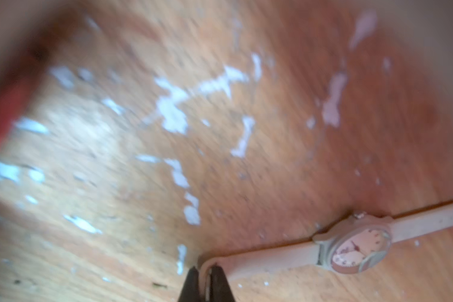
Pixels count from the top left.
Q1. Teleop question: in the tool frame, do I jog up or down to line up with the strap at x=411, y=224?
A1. up

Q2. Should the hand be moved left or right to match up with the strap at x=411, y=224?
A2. right

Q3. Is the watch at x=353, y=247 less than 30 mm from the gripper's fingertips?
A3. no

